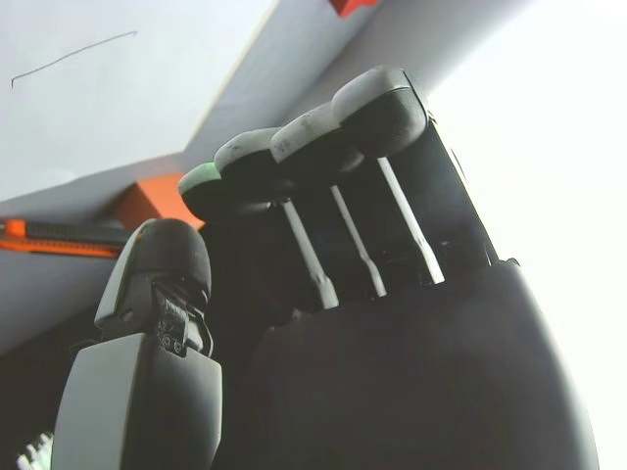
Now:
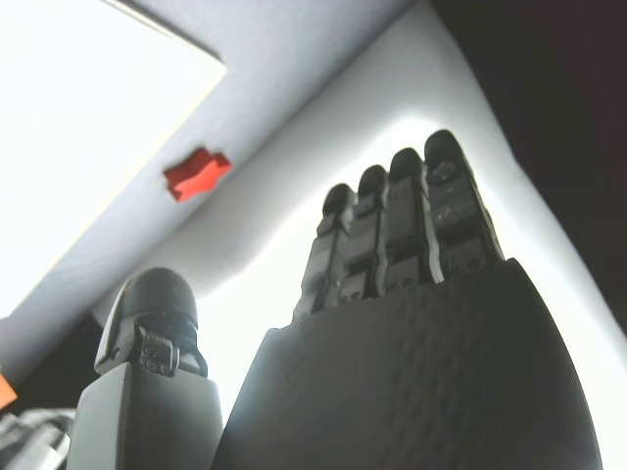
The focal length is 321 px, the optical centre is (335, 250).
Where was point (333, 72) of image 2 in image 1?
out of view
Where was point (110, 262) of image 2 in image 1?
[261, 109]
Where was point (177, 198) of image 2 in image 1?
[339, 12]
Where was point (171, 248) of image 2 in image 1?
[314, 100]
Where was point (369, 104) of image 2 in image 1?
out of view
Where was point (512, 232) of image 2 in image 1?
out of view
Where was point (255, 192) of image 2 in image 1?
[416, 15]
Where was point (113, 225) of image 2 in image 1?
[272, 48]
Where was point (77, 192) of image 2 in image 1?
out of view
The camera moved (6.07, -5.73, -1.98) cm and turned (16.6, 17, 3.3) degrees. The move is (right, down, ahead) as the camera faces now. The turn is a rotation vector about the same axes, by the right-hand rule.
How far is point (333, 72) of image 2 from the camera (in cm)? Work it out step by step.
In image 1: out of view, so can't triangulate
Depth: about 32.4 cm
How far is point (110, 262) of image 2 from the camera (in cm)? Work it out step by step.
In image 1: (261, 109)
Lens distortion: small
Without the rotation = (261, 109) rotated by (-16.6, -17, -3.3) degrees = (155, 208)
Shift in y = 208 - 262 = -54 px
Pixels from centre = 208 - 250 = -42 px
Depth = (focal length * move down - pixels from centre * move ahead) / shift = (321 * (-5.73) - (-42) * (-1.98)) / (-54) = (-1839.33 - 83.16) / (-54) = -1922.49 / (-54) = 35.6 cm
